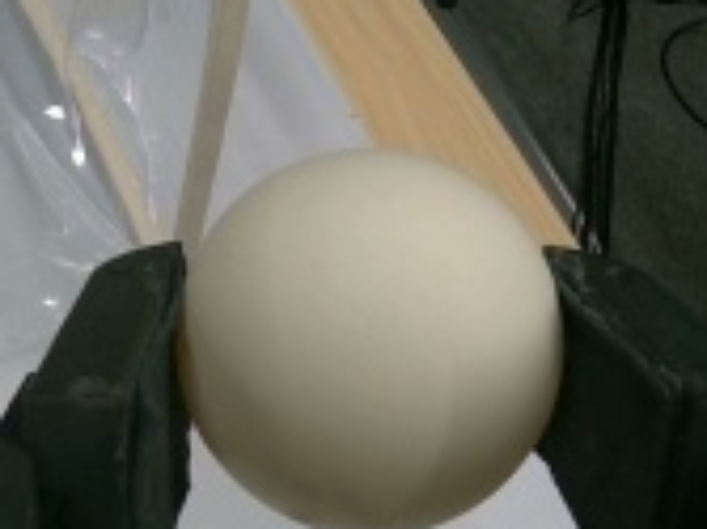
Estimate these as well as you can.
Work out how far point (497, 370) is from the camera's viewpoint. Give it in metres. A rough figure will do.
About 0.09 m.
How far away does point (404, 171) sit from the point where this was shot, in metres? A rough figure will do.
About 0.10 m.
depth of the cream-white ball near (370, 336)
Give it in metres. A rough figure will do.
About 0.08 m.
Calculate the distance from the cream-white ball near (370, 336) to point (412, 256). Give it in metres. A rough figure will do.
About 0.01 m.
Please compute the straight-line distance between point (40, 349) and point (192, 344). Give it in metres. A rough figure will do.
About 0.27 m.
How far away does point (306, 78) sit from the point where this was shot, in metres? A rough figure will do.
About 0.45 m.
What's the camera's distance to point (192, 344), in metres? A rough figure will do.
About 0.09 m.
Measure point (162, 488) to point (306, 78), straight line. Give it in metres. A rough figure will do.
About 0.38 m.
